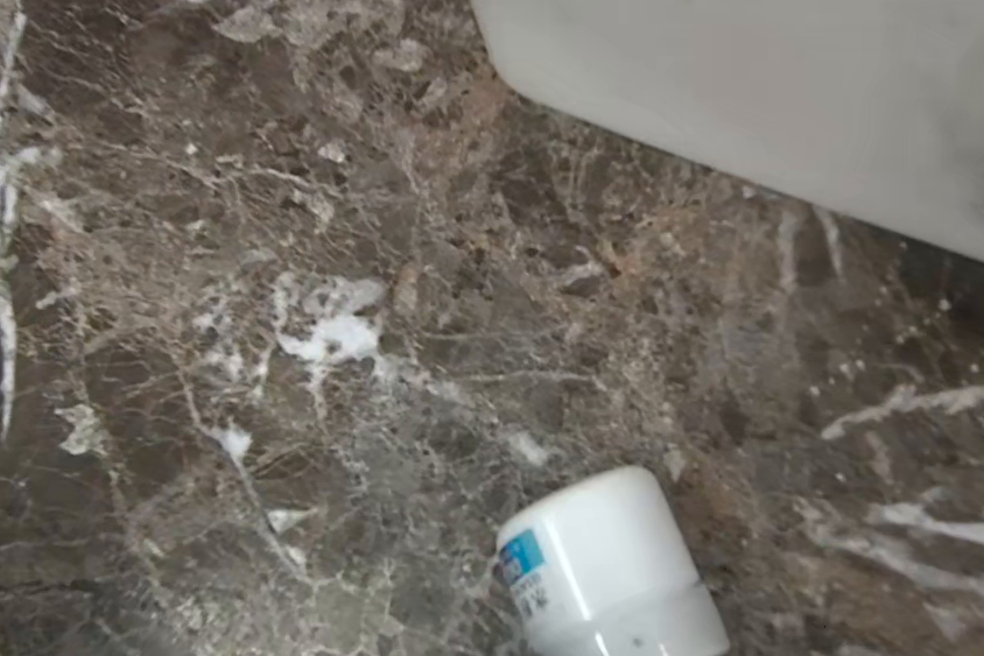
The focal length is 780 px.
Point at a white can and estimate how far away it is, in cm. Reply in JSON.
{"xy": [596, 565], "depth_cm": 13.6}
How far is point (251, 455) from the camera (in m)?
0.190
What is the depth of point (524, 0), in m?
0.165
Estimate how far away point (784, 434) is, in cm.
16.4
